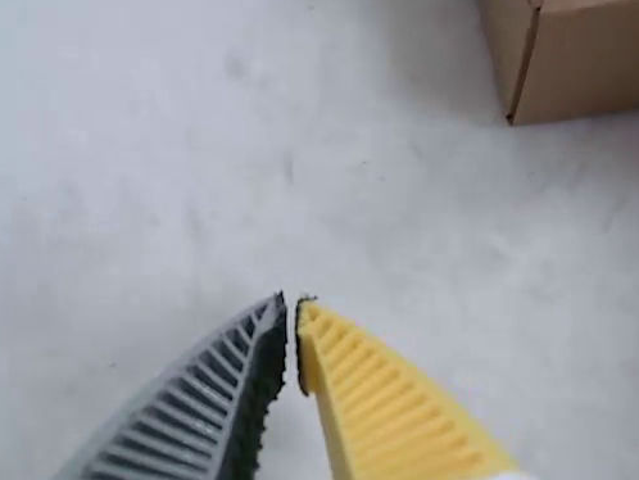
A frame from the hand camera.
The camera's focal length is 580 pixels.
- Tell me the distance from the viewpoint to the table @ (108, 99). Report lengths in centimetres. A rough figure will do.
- Approximately 22 cm.
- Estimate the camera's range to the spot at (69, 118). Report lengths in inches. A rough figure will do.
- Approximately 9 in.
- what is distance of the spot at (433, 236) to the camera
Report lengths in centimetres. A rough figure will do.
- Approximately 18 cm.
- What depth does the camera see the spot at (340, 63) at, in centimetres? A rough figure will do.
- Approximately 21 cm.
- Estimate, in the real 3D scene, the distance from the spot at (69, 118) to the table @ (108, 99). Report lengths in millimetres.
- Approximately 16 mm.
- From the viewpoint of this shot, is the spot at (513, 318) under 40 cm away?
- Yes.
